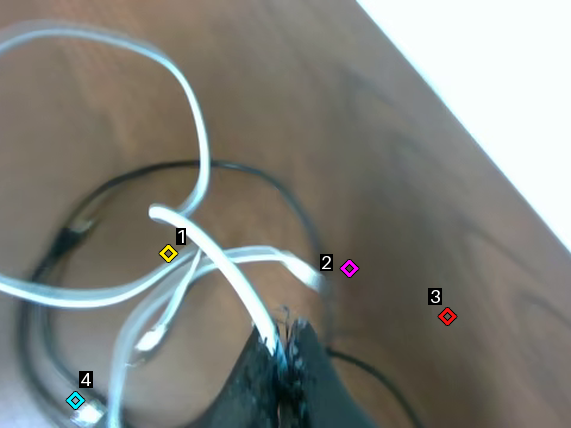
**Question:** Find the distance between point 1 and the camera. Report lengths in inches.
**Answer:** 11.8 inches.

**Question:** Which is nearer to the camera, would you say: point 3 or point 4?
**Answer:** Point 4.

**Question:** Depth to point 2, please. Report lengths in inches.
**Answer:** 13.6 inches.

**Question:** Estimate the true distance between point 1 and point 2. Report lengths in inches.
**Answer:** 6.1 inches.

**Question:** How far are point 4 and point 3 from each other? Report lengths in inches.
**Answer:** 12.2 inches.

